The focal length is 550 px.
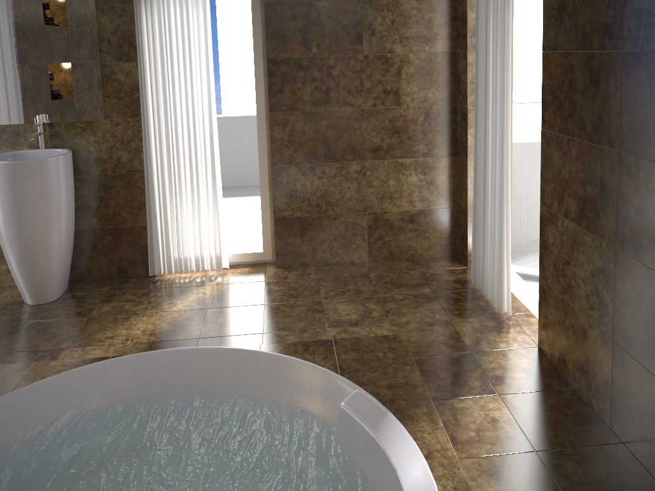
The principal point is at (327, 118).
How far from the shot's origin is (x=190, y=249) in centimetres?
366

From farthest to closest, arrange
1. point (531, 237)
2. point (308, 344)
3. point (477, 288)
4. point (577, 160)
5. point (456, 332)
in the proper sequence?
1. point (531, 237)
2. point (477, 288)
3. point (456, 332)
4. point (308, 344)
5. point (577, 160)

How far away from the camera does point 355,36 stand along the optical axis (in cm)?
363

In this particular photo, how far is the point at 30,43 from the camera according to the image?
3443mm

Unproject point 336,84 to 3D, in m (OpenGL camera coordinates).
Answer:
(0.06, 0.22, -3.65)

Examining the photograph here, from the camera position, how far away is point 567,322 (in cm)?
239

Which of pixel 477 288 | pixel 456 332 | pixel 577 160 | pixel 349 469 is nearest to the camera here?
pixel 349 469

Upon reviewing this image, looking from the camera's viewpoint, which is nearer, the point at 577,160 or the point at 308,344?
the point at 577,160

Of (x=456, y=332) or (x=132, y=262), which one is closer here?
(x=456, y=332)

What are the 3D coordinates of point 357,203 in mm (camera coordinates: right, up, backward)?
(202, -580, -3762)

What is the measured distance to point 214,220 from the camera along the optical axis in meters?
3.63

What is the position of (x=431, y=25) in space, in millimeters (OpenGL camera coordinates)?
(689, 618, -3664)

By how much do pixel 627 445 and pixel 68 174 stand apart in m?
3.07

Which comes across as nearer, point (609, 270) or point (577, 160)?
point (609, 270)

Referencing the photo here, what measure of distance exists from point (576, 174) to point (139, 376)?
6.54ft

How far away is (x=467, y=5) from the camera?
136 inches

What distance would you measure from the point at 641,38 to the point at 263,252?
2.78 metres

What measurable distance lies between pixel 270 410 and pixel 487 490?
2.71 ft

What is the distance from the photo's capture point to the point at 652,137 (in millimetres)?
1795

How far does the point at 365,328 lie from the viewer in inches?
115

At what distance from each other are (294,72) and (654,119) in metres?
2.25

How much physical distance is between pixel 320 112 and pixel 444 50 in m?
0.93

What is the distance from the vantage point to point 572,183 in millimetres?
2303
